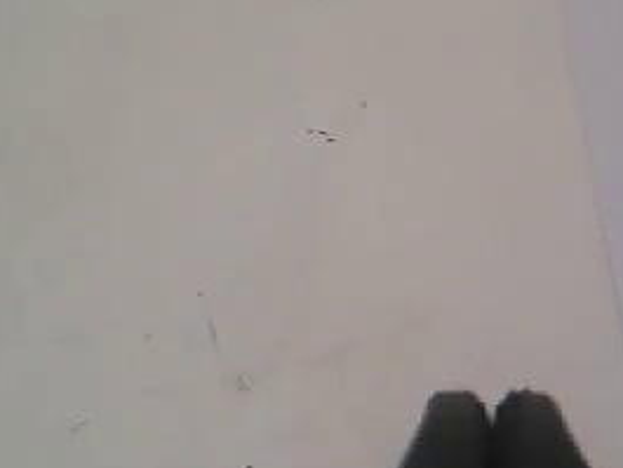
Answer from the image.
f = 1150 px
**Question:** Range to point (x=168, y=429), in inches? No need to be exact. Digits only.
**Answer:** 10

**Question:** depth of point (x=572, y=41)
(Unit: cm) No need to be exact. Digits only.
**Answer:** 33

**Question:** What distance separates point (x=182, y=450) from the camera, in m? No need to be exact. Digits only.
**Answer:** 0.25

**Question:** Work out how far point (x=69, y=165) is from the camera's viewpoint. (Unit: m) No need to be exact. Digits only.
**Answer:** 0.31

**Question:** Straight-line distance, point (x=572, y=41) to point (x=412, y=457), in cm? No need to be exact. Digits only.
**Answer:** 25

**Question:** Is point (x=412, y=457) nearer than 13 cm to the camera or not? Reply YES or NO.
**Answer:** YES

